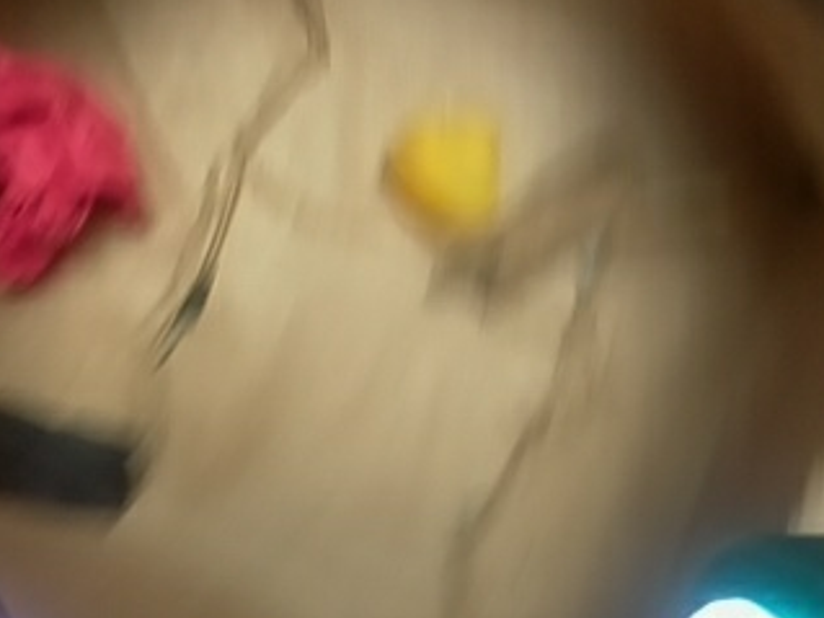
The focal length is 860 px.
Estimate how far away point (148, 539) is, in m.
0.243
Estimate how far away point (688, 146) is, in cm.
25.6
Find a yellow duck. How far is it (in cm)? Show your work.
Pixel: (442, 171)
Endpoints: (442, 115), (442, 239)
Size in pixels = 239 - 115 = 124 px
Physical size: about 3.7 cm
Distance from the camera = focal length * physical size / size in pixels = 860 * 3.7 / 124 = 25.7 cm
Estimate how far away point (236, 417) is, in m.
0.247
